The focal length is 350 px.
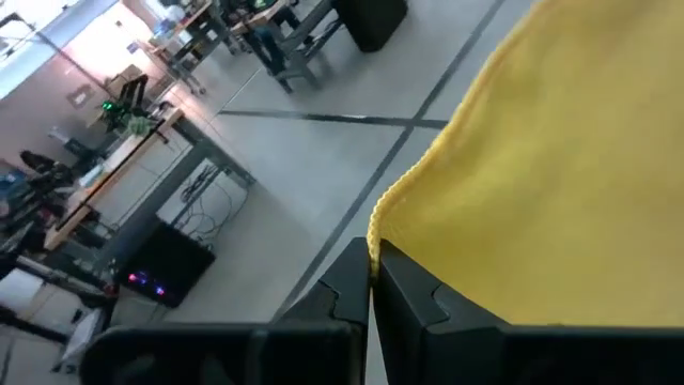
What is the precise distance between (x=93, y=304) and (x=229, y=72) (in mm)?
3071

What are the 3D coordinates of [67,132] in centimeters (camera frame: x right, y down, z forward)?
(-282.1, -64.5, 349.2)

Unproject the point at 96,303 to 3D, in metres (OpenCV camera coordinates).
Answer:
(-2.010, 0.874, 2.778)

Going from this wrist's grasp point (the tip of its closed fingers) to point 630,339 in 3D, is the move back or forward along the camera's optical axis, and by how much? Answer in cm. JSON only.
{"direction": "back", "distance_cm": 7.5}

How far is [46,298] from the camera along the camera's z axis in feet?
9.008

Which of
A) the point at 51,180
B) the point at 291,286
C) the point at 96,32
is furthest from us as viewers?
the point at 96,32

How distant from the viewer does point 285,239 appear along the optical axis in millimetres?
2220

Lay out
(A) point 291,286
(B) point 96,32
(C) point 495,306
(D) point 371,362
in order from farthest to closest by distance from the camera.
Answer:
1. (B) point 96,32
2. (A) point 291,286
3. (D) point 371,362
4. (C) point 495,306

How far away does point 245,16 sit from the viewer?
2916mm

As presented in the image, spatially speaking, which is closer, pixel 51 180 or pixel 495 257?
pixel 495 257

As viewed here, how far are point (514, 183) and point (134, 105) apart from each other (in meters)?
3.099

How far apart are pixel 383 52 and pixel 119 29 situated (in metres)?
2.952

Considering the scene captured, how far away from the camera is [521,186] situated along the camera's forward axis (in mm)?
153

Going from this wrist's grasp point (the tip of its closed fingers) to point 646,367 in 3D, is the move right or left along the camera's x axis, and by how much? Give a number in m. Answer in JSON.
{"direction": "right", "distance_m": 0.022}

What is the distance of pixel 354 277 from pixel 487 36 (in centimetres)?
267.0

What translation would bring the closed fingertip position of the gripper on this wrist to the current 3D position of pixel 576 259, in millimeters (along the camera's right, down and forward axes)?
(91, 9, 41)

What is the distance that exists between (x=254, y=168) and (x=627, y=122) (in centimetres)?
312.0

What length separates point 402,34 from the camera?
3077 millimetres

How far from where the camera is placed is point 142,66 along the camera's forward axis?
3.931 meters

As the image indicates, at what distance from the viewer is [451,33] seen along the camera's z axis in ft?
8.563

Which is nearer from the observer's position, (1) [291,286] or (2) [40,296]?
(1) [291,286]

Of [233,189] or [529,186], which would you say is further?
[233,189]

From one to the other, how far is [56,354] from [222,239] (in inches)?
64.85

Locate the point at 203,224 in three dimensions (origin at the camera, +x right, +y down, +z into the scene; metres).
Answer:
(-1.187, 0.242, 2.911)

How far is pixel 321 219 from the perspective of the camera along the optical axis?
213.4 cm

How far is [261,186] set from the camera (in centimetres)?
284.7

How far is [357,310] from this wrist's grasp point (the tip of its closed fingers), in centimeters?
4.8
